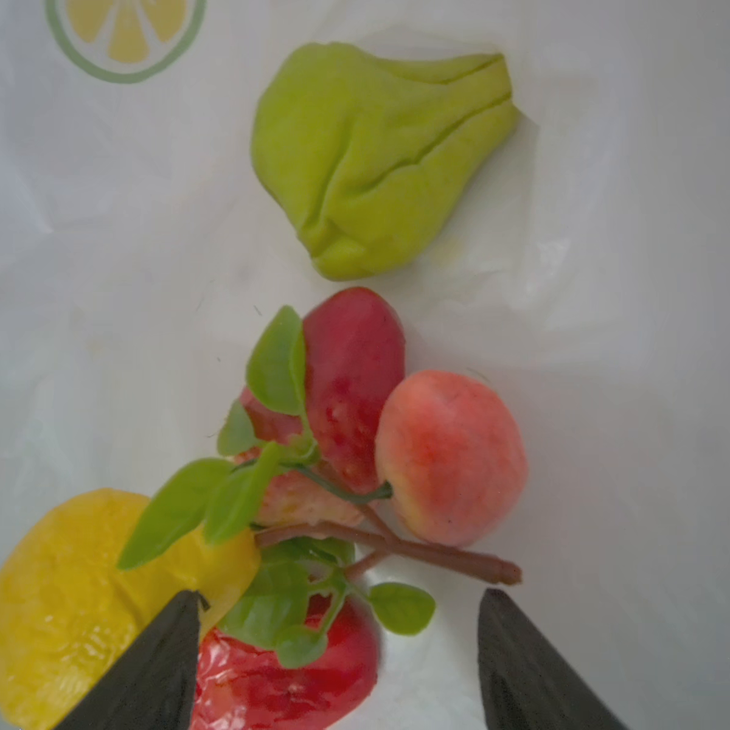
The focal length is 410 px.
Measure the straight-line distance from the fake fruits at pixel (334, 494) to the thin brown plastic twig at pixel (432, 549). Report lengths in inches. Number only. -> 1.1
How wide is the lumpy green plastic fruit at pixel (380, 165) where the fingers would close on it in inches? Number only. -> 2.9
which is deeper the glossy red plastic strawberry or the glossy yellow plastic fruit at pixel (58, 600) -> glossy red plastic strawberry
